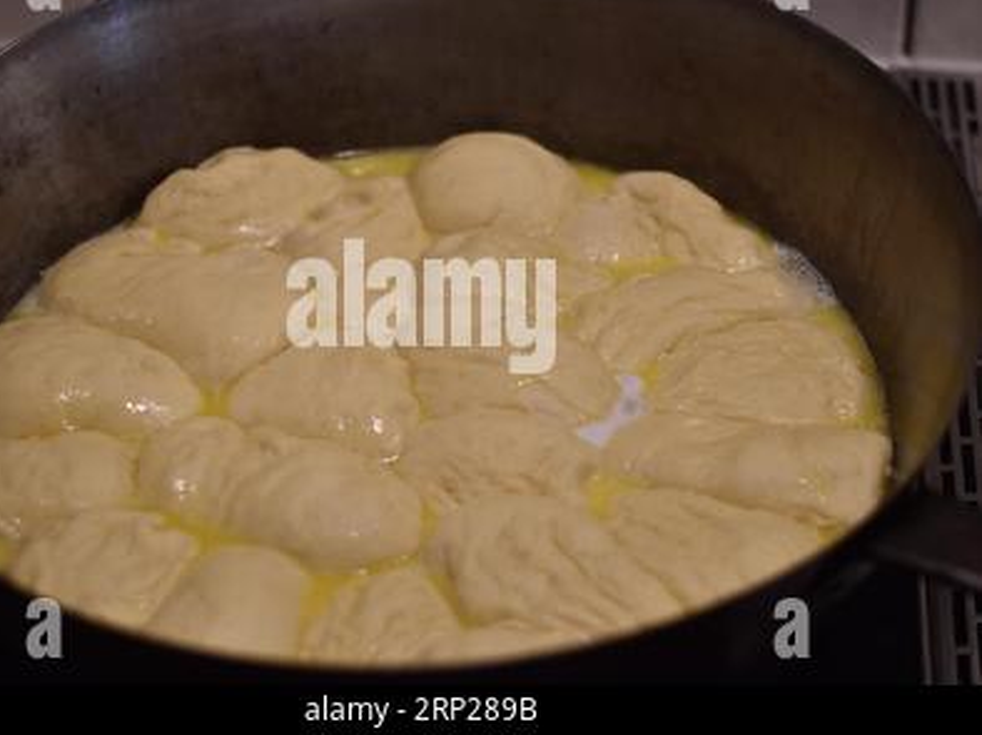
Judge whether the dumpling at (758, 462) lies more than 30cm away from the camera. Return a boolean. true
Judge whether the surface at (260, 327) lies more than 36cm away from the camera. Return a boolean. true
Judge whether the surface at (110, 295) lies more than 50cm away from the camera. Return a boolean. true
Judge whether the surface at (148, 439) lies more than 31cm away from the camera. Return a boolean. true
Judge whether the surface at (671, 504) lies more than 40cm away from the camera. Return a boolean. true
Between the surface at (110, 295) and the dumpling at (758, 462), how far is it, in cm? Approximately 18.8cm.
